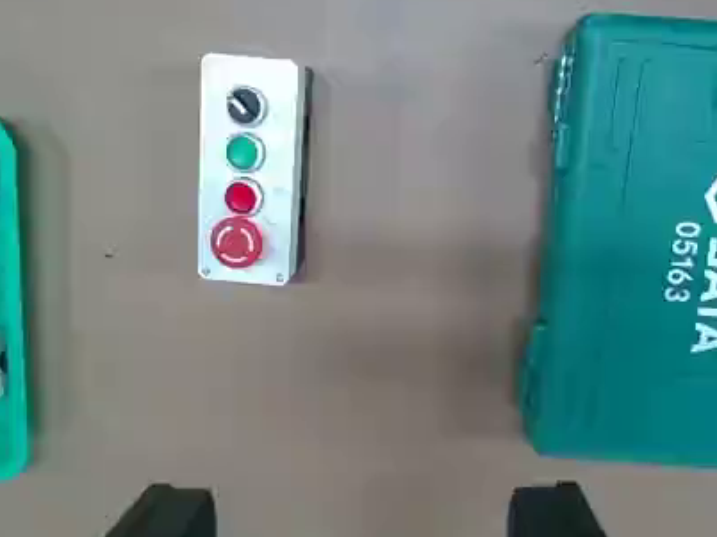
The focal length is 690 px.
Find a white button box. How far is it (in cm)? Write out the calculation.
Position in the image: (213, 165)
Opposite edges: (248, 281), (255, 57)
Size in the image = sqrt((255 - 248)**2 + (281 - 57)**2) = 224 px
Real size ~ 16.7 cm
Depth = focal length * real size / size in the image = 690 * 16.7 / 224 = 51.4 cm
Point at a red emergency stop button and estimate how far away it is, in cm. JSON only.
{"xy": [236, 243], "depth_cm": 51.9}
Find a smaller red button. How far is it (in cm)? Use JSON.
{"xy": [243, 198], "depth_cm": 51.4}
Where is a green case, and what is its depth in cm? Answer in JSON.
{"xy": [673, 425], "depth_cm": 55.1}
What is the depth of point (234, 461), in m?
0.653
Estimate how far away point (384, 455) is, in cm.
64.6
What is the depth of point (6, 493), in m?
0.669
